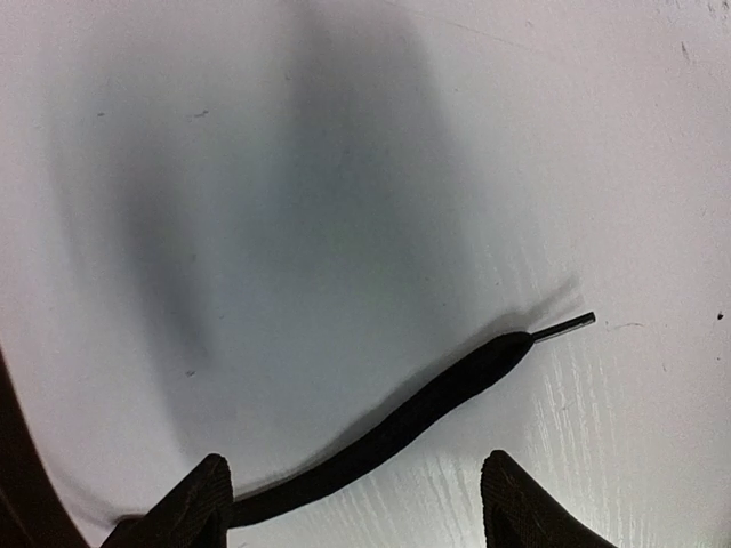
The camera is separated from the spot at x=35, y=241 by 112 mm.
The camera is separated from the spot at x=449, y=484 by 108 mm.
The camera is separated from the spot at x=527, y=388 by 102 mm.
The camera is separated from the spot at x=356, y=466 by 110 mm.
